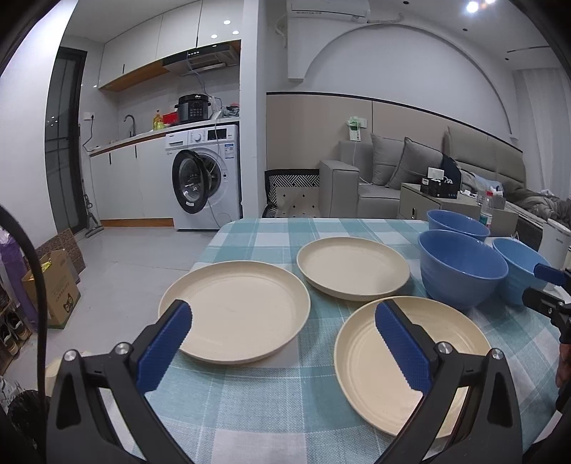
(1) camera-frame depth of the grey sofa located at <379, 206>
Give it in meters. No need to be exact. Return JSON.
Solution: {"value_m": 1.37}
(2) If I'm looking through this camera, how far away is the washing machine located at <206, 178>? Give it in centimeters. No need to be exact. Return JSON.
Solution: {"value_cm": 136}
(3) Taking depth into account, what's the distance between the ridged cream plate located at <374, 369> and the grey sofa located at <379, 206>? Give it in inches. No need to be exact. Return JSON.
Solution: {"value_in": 53}
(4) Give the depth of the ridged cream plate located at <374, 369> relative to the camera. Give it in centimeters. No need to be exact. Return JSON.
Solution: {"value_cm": 19}
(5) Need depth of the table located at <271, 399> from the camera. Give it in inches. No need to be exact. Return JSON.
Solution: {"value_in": 6}
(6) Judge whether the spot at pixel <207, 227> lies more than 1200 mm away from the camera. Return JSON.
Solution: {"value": true}
